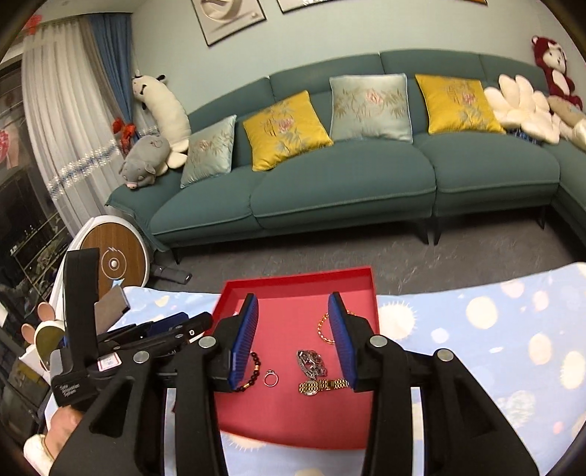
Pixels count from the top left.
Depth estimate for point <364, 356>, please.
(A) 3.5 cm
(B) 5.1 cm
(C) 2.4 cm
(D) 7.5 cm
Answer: (D) 7.5 cm
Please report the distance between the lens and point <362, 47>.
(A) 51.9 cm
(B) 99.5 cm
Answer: (B) 99.5 cm
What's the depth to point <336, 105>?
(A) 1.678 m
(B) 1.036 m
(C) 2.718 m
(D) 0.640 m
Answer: (B) 1.036 m
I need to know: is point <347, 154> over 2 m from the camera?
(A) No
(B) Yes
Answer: (A) No
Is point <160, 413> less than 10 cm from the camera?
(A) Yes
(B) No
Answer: (A) Yes
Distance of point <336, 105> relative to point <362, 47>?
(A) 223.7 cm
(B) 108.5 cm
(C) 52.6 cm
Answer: (C) 52.6 cm
